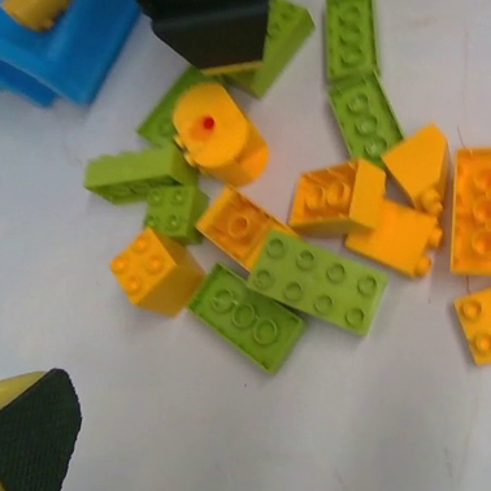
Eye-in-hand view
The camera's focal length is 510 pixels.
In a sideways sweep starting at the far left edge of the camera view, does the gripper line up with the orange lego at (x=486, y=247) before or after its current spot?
After
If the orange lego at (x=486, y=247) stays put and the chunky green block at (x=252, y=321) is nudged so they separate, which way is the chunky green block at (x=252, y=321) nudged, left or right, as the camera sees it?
Left
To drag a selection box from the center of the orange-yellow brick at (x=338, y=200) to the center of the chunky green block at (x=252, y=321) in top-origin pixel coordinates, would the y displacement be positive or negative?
Positive
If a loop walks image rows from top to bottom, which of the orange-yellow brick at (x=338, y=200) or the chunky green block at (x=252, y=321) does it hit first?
The orange-yellow brick
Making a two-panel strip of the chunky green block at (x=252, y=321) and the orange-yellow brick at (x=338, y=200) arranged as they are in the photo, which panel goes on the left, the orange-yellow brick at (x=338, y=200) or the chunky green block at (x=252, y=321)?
The chunky green block
